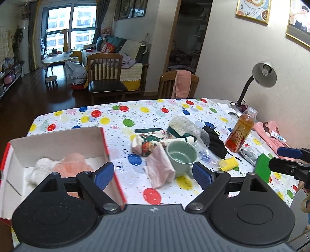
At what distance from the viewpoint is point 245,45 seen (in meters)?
0.778

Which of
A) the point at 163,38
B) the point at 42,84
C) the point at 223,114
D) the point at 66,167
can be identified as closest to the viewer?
the point at 66,167

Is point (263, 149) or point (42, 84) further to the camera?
point (42, 84)

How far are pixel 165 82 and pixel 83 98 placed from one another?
150.0 cm

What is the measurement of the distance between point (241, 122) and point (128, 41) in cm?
241.8

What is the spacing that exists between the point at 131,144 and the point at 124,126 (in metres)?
0.111

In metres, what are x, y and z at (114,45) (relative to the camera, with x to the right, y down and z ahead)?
(-0.845, -1.809, 2.675)

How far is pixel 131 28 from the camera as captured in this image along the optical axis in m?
2.378

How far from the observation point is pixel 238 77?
0.918 metres

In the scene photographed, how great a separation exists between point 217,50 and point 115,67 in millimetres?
1231

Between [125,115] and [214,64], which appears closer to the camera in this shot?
[125,115]

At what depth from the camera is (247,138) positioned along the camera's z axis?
607mm

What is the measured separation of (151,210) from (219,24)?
1.373 m

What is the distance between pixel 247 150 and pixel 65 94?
256.7 cm

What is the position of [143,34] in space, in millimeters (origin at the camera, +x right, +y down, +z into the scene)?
(-164, -1564, 2021)

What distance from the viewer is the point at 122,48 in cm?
229.8

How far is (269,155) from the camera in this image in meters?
0.521

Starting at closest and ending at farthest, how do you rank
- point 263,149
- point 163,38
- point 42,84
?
point 263,149, point 163,38, point 42,84

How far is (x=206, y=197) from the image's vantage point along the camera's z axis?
6.3 centimetres

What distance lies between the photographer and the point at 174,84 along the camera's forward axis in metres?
1.229

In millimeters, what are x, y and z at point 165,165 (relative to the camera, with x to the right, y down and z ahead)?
(29, 85, 334)

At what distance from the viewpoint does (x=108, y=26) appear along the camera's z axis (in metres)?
3.470

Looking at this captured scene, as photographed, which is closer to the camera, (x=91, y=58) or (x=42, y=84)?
(x=91, y=58)
